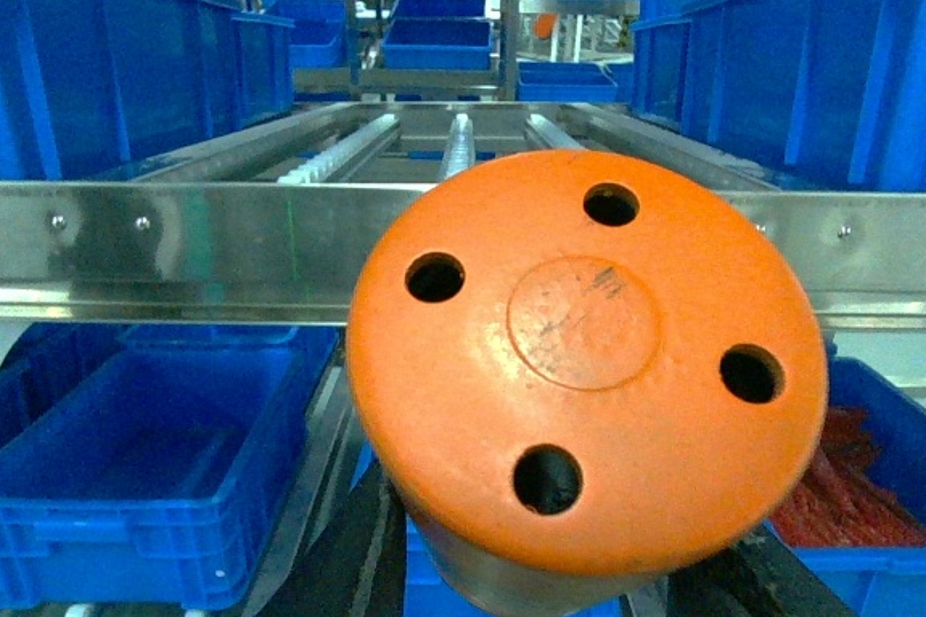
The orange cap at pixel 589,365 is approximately 0.048 m in width.
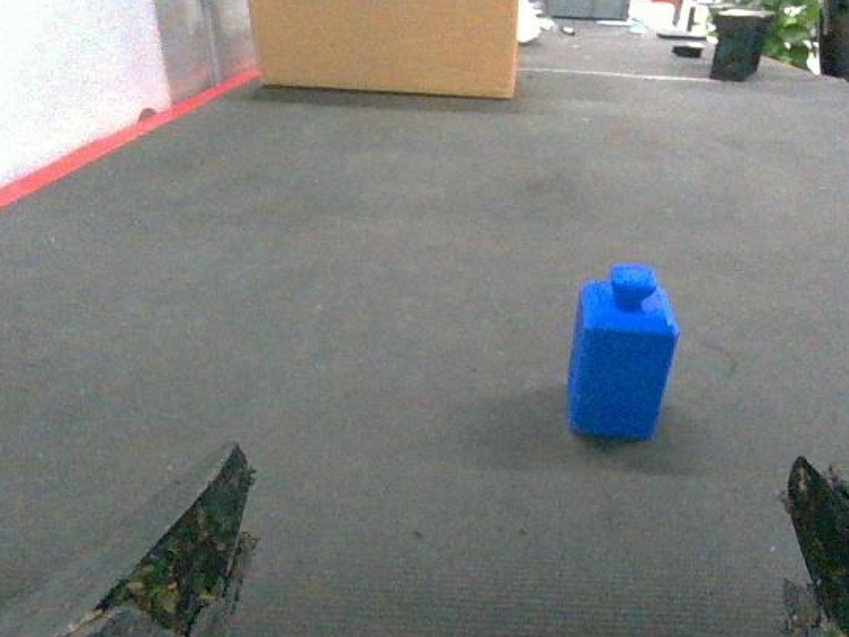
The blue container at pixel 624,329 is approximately 0.049 m in width.
